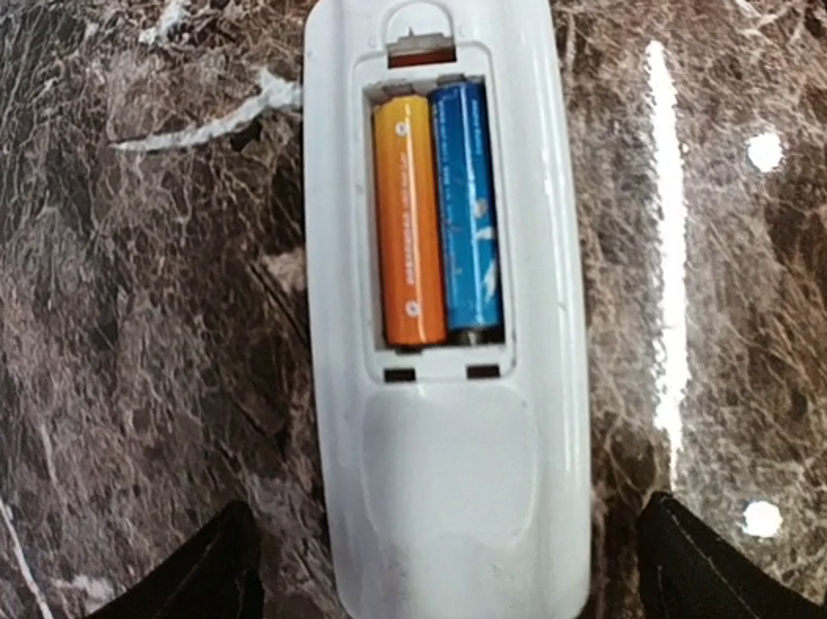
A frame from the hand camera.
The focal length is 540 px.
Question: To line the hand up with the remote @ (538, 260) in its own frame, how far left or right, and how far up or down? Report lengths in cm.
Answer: Right by 1.3 cm / up by 5.2 cm

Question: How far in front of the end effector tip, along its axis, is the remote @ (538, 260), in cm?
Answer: 1.2 cm

